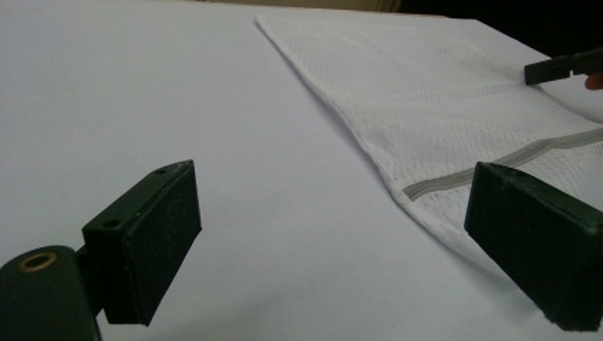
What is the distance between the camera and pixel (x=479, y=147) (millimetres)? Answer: ~285 mm.
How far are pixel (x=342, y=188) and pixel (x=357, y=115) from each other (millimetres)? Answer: ~96 mm.
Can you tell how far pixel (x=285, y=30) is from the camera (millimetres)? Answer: ~399 mm.
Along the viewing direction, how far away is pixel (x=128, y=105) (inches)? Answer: ~9.3 in.
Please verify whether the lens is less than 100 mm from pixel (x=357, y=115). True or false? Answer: False.
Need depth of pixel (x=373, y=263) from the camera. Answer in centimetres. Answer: ~17.6 cm.
